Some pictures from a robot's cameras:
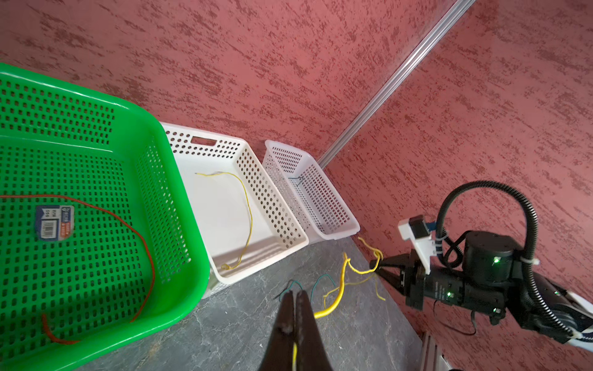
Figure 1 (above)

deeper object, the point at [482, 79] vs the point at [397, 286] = point at [482, 79]
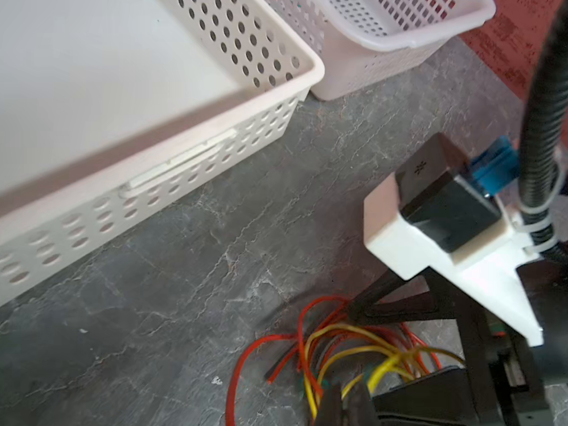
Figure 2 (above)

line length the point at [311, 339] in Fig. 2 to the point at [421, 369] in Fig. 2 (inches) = 3.3
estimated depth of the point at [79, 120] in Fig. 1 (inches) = 13.7
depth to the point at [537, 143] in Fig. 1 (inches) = 23.7
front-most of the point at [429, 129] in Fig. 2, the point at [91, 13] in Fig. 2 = point at [91, 13] in Fig. 2
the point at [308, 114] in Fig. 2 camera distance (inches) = 13.8
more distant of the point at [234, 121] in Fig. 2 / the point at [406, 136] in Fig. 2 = point at [406, 136] in Fig. 2
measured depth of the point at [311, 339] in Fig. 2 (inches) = 9.5
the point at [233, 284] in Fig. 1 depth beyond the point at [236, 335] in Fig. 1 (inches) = 2.1
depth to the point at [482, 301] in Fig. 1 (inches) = 13.1
